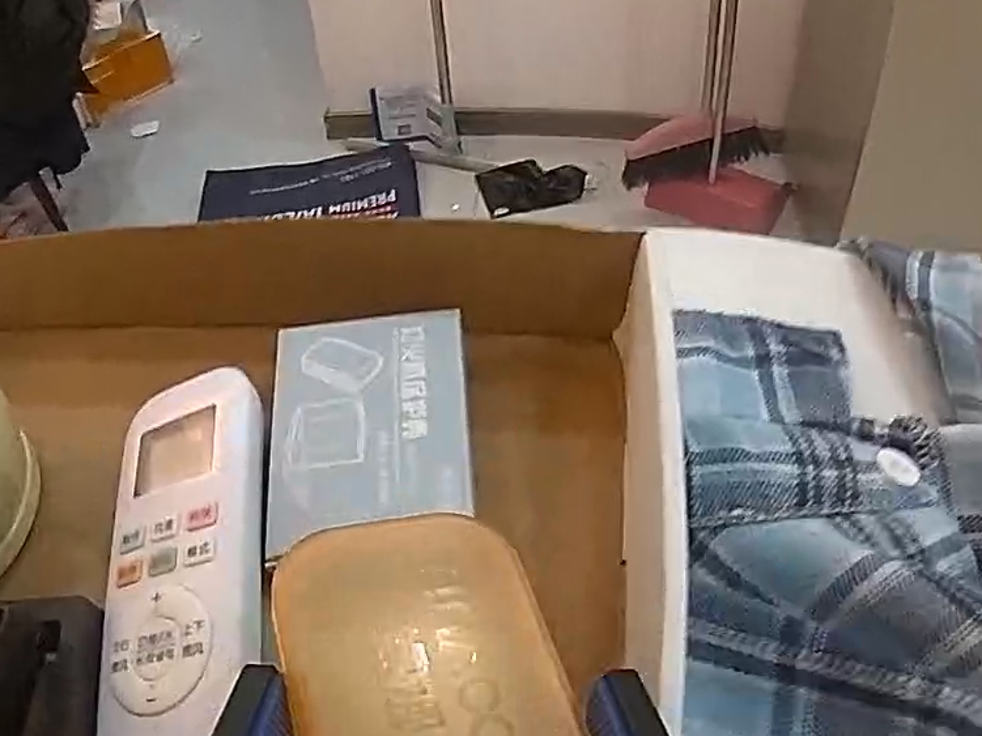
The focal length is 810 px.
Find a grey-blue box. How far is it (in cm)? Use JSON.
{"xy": [372, 407], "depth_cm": 18.3}
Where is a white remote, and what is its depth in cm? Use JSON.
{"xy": [183, 573], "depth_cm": 16.8}
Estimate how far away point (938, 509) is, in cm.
16.9
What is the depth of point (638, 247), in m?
0.180
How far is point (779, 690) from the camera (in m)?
0.153
